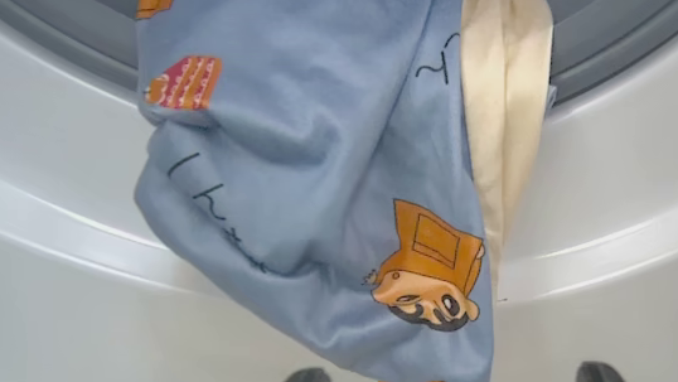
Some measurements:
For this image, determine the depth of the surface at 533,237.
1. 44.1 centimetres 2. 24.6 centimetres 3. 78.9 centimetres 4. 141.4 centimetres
2
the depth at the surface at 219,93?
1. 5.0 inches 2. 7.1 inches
2
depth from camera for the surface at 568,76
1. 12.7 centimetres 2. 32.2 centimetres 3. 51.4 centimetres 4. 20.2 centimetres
4
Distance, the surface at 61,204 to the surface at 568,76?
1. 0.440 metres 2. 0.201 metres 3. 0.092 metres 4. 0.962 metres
2
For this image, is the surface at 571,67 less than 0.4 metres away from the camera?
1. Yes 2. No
1
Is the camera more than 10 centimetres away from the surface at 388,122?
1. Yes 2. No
1
